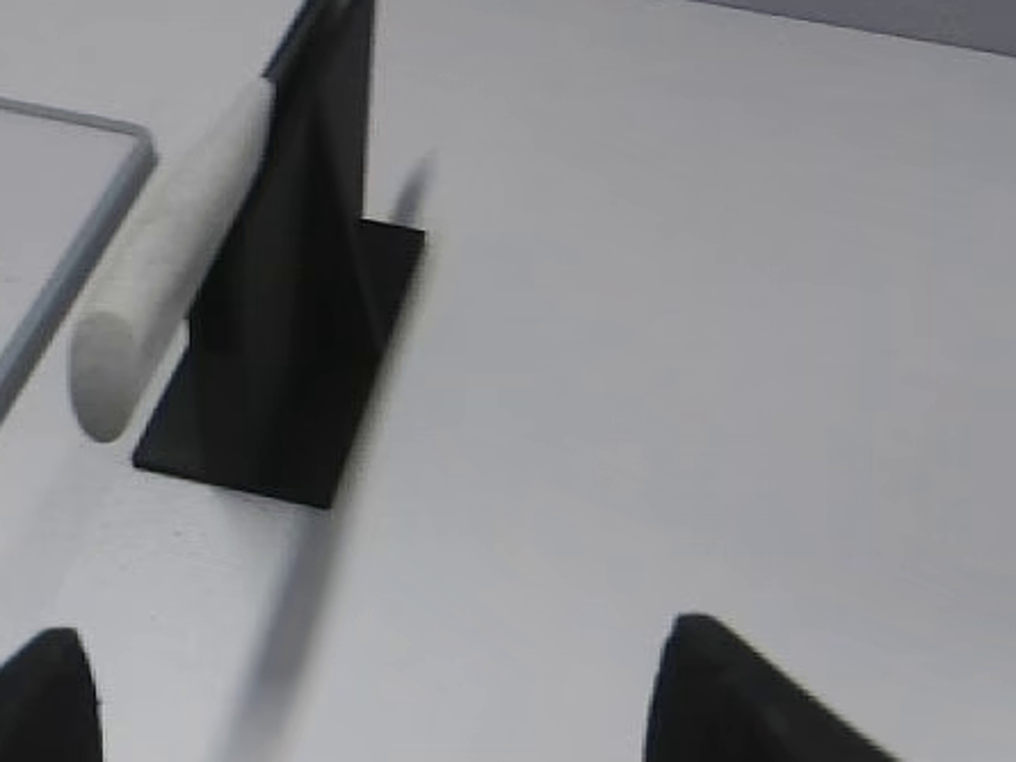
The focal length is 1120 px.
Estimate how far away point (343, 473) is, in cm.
42.7
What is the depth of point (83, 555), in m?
0.40
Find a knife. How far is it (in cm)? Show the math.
Position in the image: (165, 249)
Edges: (159, 176), (236, 216)
Apparent size = sqrt((236 - 159)^2 + (216 - 176)^2) = 87 px
True size: about 2.3 cm
Distance from the camera = focal length * true size / apparent size = 1120 * 2.3 / 87 = 29.6 cm
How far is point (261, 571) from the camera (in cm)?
40.0
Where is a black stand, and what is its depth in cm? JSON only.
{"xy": [309, 272], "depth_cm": 41.5}
